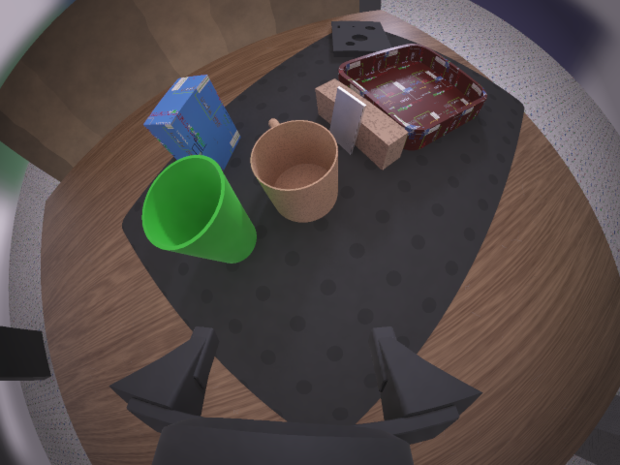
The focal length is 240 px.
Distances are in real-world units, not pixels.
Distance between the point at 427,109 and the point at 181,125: 33.3cm
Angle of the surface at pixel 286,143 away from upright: 1°
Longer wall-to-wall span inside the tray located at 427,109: 18.8cm
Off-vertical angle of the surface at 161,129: 1°
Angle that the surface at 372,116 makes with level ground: 0°
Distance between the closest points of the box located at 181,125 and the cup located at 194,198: 4.8cm
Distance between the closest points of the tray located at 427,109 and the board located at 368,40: 1.9cm
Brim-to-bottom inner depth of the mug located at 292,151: 7.6cm
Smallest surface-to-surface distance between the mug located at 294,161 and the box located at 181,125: 6.7cm
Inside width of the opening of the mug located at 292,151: 7.9cm
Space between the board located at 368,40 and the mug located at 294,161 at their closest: 24.2cm
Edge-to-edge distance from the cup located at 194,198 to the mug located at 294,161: 2.4cm
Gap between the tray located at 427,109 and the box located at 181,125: 16.8cm
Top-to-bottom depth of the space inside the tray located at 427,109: 3.6cm
